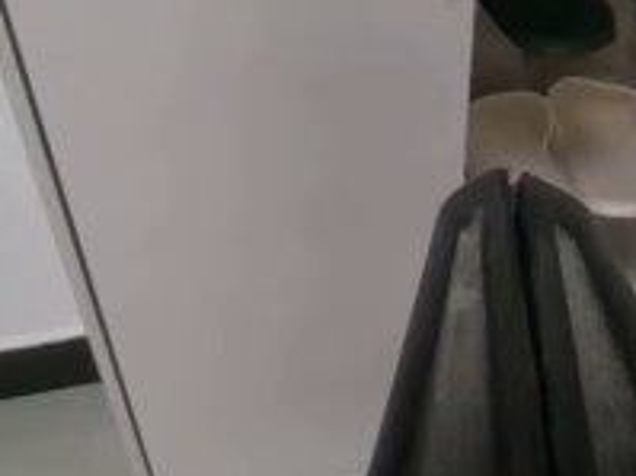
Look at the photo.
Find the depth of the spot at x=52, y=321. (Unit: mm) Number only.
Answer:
1105
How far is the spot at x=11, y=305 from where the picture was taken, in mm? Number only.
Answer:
1085
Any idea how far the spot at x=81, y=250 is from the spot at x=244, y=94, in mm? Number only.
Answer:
141
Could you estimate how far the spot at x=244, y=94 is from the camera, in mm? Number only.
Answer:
592
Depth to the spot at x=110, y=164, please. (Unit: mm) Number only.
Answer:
604
